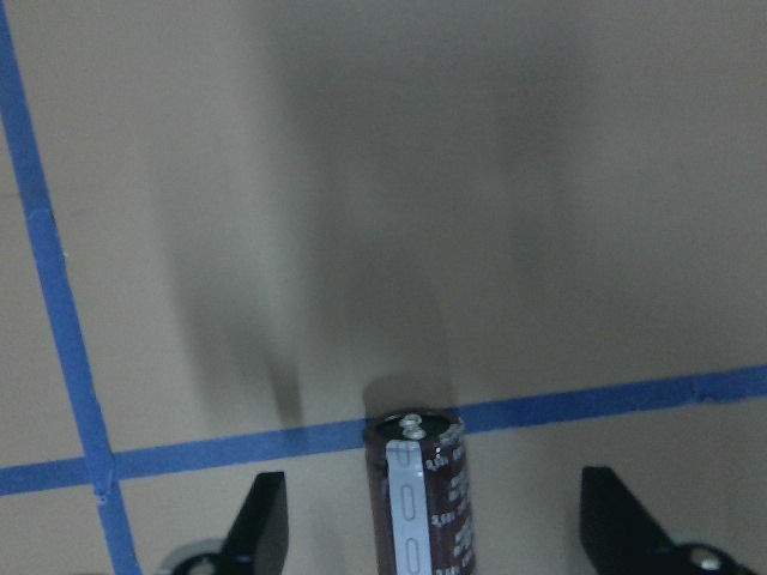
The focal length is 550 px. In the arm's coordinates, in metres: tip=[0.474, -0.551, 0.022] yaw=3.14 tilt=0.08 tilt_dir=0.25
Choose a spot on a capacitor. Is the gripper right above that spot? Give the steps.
Capacitor: at (414, 446)
Spot straight below the gripper: (429, 473)
Offset right in the image ~ -0.005 m
Offset up in the image ~ 0.009 m
Image right, in the arm's axes = (cos(yaw), sin(yaw)) = (cos(3.14), sin(3.14)) = (-1.000, 0.002)
Image up, in the arm's axes = (-sin(yaw), cos(yaw)) = (-0.002, -1.000)
Move = offset right * image right + offset up * image up = -0.005 * (-1.000, 0.002) + 0.009 * (-0.002, -1.000) = (0.005, -0.009) m
Goal = tip + move = (0.474, -0.551) + (0.005, -0.009) = (0.479, -0.560) m
Length of the move = sqrt(0.005**2 + (-0.009)**2) = 0.010 m
Lined up (within 0.02 m)? 0.010 < 0.02, so yes
